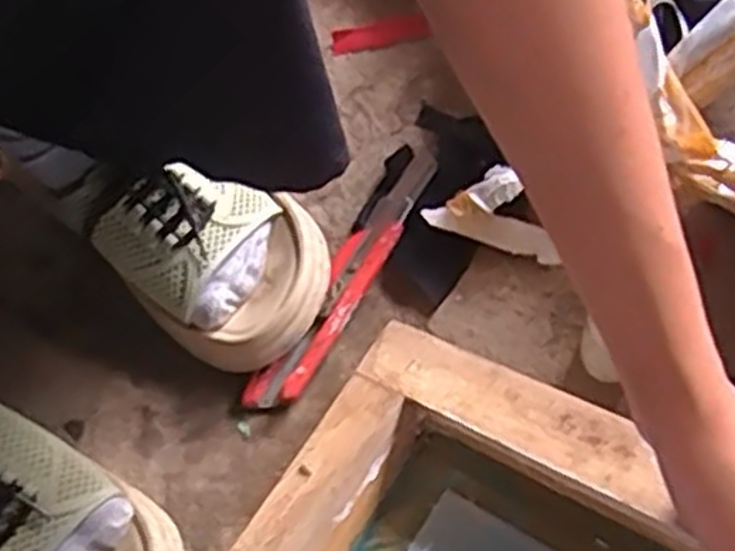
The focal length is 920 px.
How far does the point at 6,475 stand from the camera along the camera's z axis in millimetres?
453

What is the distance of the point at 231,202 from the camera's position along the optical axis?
521 mm

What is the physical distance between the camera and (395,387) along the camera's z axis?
468 mm

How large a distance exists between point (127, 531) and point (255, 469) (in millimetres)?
74

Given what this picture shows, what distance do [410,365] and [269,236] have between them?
121 millimetres

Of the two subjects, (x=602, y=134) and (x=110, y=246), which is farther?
(x=110, y=246)

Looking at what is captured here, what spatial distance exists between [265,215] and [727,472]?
30.9 centimetres

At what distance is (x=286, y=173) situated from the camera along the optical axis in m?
0.42

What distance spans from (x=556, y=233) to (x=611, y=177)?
0.124ft

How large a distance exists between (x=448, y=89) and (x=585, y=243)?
313mm

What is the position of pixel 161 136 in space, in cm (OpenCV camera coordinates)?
(-9.6, -6.5, 43.8)

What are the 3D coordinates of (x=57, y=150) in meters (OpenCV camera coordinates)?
(-0.165, -0.067, 0.501)

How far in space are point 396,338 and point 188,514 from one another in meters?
0.15

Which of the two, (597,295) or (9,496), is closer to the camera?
(597,295)

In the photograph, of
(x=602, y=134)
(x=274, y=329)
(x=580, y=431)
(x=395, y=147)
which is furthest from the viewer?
(x=395, y=147)

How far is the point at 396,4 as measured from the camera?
62.3 centimetres

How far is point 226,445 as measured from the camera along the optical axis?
20.37 inches

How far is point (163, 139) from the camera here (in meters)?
0.44

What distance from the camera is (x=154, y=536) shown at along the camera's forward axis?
463 mm

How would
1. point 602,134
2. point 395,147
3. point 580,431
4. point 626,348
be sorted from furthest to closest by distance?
1. point 395,147
2. point 580,431
3. point 626,348
4. point 602,134

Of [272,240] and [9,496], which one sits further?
[272,240]

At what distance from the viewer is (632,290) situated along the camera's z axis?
295 millimetres

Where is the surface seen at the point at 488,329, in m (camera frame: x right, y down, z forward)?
(0.070, 0.032, 0.532)
